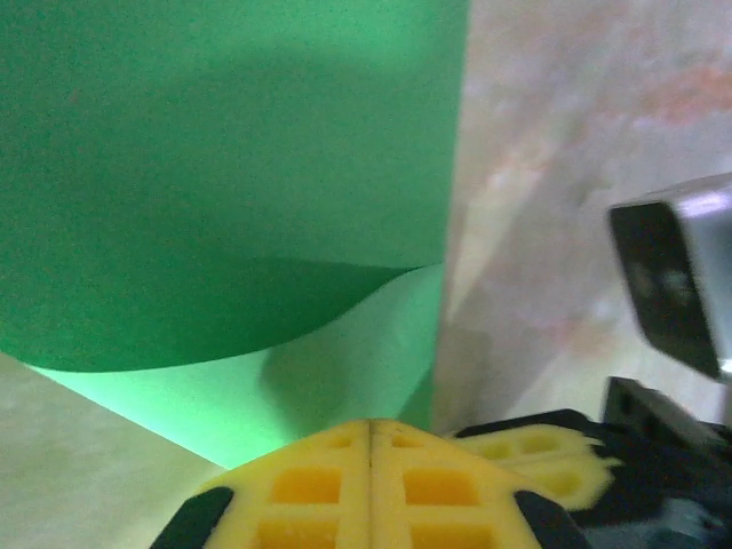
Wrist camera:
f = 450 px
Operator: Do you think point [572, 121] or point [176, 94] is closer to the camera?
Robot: point [176, 94]
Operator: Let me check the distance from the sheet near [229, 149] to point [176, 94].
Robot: 1.3 centimetres
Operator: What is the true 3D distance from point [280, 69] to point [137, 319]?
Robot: 5.5 centimetres
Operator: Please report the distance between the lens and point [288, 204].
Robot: 9.4 centimetres
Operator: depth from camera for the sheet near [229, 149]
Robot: 8.5 centimetres
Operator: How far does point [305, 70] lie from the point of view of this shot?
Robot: 9.1 centimetres
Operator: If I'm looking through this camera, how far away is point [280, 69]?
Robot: 8.8 centimetres
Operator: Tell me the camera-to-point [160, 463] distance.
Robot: 8.7 centimetres
